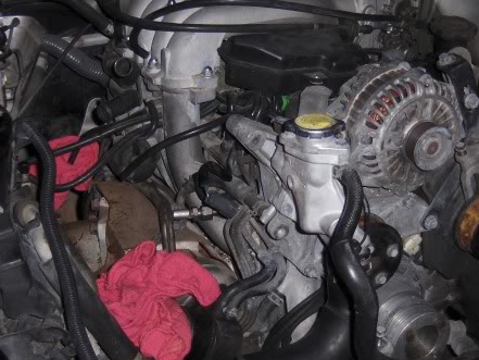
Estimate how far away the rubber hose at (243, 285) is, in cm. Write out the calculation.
Edge pixels: (216, 310), (278, 262)
Actual span ≈ 8.9 cm
Apparent span = √((278 - 216)² + (310 - 262)²) = 78 px
Focal length ≈ 880 px
Distance = focal length · actual span / apparent span = 880 · 8.9 / 78 = 100.4 cm
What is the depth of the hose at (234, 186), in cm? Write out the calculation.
Edge pixels: (201, 165), (259, 215)
Actual span ≈ 9.2 cm
Apparent span = √((259 - 201)² + (215 - 165)²) = 77 px
Distance = focal length · actual span / apparent span = 880 · 9.2 / 77 = 105.1 cm
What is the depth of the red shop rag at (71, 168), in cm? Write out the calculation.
Edge pixels: (59, 137), (59, 208)
Actual span ≈ 9.5 cm
Apparent span = 208 - 137 = 71 px
Distance = focal length · actual span / apparent span = 880 · 9.5 / 71 = 117.7 cm
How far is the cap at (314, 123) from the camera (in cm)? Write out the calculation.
Edge pixels: (284, 130), (344, 129)
Actual span ≈ 6.8 cm
Apparent span = √((344 - 284)² + (130 - 129)²) = 60 px
Distance = focal length · actual span / apparent span = 880 · 6.8 / 60 = 99.7 cm
